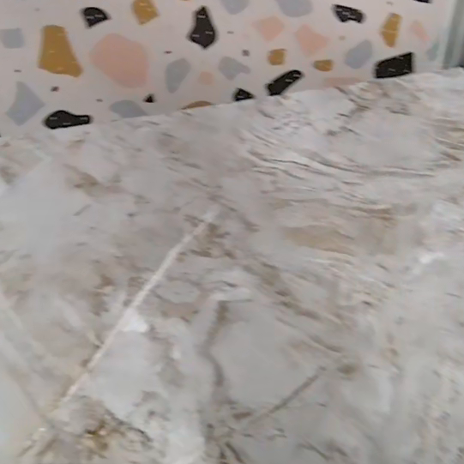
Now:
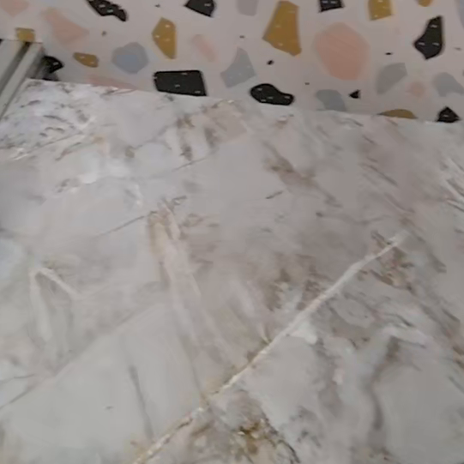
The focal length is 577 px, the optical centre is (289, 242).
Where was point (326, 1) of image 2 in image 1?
[91, 16]
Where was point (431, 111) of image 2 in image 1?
[226, 96]
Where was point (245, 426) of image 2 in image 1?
[91, 428]
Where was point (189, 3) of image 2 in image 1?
out of view
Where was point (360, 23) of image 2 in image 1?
[131, 30]
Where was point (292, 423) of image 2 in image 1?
[138, 408]
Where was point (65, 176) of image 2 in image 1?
out of view
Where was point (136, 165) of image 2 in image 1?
out of view
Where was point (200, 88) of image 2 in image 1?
out of view
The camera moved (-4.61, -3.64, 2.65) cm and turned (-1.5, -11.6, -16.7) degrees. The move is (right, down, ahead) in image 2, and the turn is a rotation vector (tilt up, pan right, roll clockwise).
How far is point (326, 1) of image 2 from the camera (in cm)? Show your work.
Same point in image 1: (91, 16)
Lens distortion: small, but non-square pixels can throw off triangulation
Estimated depth: about 56.3 cm
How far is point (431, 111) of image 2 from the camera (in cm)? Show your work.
Same point in image 1: (226, 96)
Lens distortion: small, but non-square pixels can throw off triangulation
Estimated depth: about 64.0 cm
